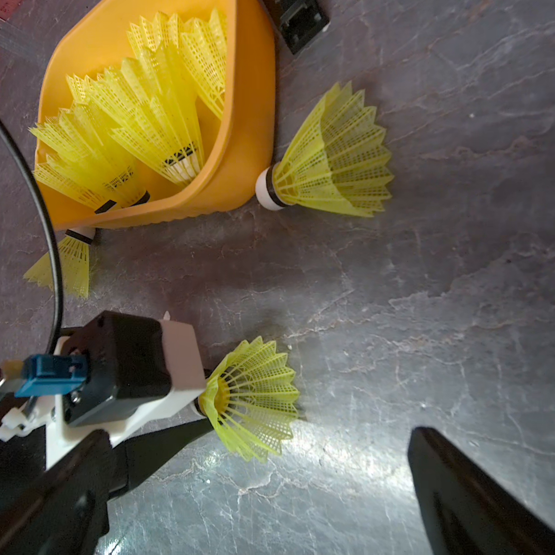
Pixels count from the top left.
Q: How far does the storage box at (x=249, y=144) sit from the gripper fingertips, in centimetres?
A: 15.1
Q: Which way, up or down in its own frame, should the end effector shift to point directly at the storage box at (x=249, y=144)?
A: up
